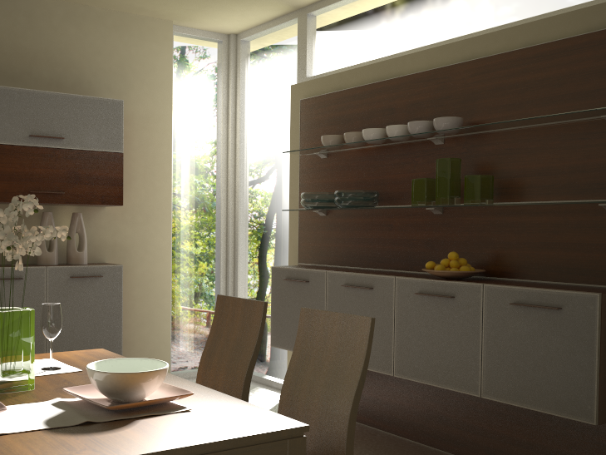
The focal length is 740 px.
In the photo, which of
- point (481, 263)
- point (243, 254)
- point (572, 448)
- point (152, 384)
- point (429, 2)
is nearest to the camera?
point (152, 384)

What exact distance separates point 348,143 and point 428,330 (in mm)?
1333

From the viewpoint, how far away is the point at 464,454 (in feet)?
13.9

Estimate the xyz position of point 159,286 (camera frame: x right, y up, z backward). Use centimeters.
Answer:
(-118, -48, -599)

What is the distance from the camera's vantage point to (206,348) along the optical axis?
9.96 feet

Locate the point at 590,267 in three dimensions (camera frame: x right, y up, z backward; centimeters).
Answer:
(138, -19, -363)

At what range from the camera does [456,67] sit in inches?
170

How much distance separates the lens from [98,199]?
532 centimetres

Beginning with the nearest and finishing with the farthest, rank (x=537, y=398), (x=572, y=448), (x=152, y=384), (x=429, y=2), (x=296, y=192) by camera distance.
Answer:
(x=152, y=384)
(x=537, y=398)
(x=572, y=448)
(x=429, y=2)
(x=296, y=192)

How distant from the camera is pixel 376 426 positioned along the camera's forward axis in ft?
15.8

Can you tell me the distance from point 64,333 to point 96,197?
101cm

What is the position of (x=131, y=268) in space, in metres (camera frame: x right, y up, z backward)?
(-1.37, -0.33, -5.84)

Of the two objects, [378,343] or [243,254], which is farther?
[243,254]

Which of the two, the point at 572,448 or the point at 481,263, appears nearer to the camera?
the point at 572,448

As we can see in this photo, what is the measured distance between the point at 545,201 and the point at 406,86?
4.08 feet

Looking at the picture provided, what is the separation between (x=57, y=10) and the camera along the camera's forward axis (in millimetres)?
5481

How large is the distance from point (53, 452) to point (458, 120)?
307 cm

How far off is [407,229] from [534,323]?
1.29 metres

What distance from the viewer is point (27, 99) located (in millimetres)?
5009

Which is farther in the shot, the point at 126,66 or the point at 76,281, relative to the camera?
the point at 126,66

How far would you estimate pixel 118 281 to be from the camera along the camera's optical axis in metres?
5.42

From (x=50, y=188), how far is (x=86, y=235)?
621mm

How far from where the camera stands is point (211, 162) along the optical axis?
642cm
